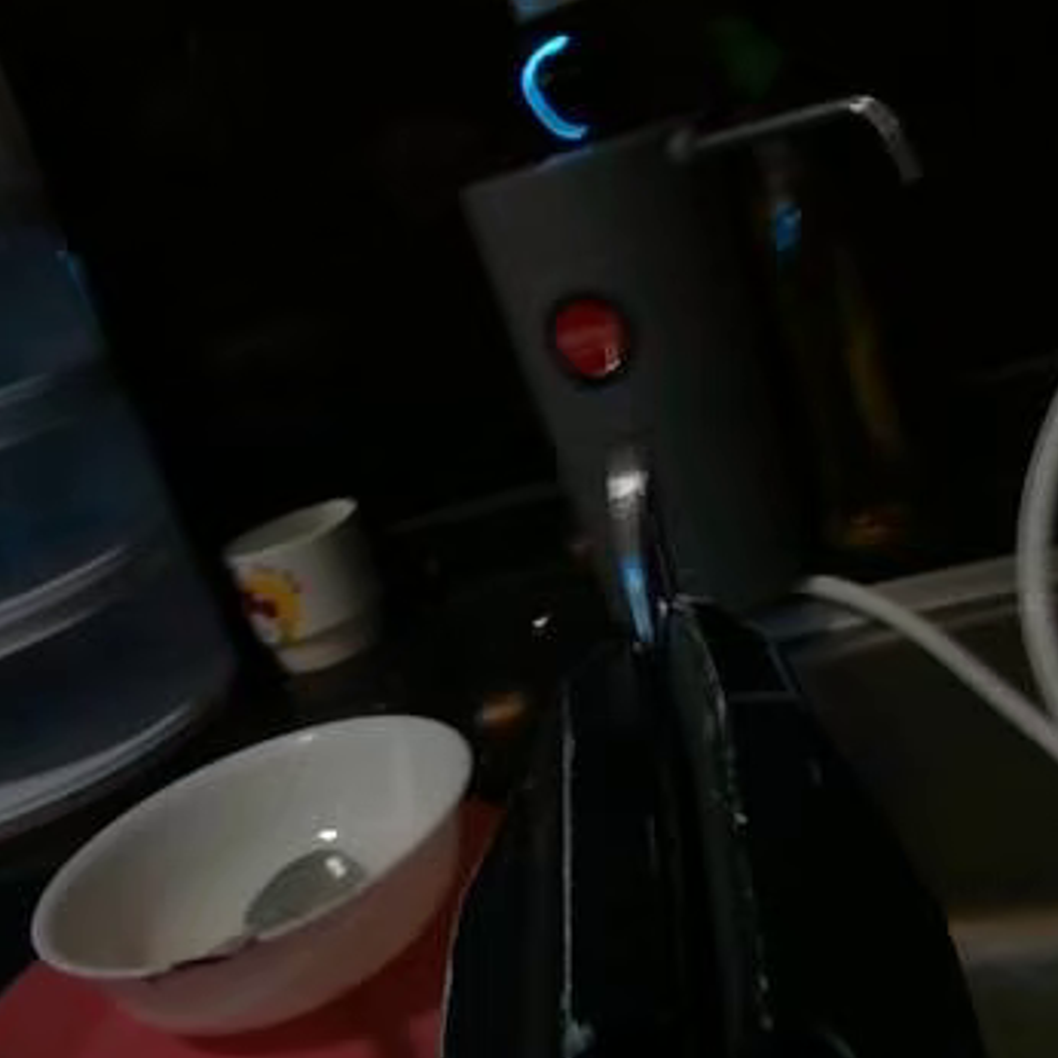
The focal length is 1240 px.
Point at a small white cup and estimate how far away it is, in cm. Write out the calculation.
Location: (310, 579)
Endpoints: (246, 612), (373, 570)
Apparent span = √((373 − 246)² + (612 − 570)²) = 134 px
Physical span ≈ 8.0 cm
Distance = focal length × physical span / apparent span = 1240 × 8.0 / 134 = 74.0 cm
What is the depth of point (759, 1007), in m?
0.06
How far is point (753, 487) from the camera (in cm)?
61.8
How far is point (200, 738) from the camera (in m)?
0.71
